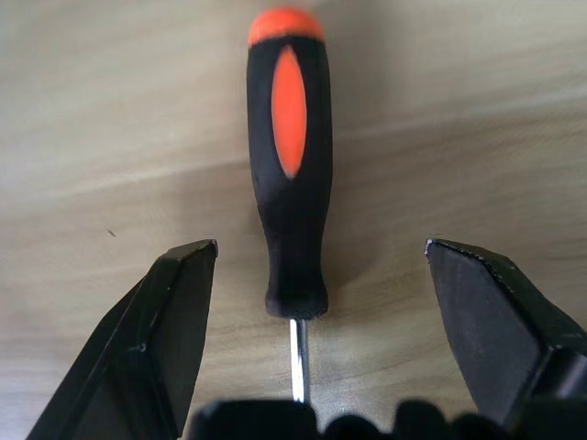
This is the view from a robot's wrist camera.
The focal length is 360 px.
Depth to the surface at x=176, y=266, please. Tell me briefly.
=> In camera coordinates, the surface at x=176, y=266 has a depth of 0.08 m.
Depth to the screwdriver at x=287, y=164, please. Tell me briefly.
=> In camera coordinates, the screwdriver at x=287, y=164 has a depth of 0.10 m.
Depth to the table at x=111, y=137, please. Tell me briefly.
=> In camera coordinates, the table at x=111, y=137 has a depth of 0.14 m.
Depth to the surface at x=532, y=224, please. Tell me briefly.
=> In camera coordinates, the surface at x=532, y=224 has a depth of 0.12 m.
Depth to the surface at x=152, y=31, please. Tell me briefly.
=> In camera coordinates, the surface at x=152, y=31 has a depth of 0.14 m.
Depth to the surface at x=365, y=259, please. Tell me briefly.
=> In camera coordinates, the surface at x=365, y=259 has a depth of 0.12 m.
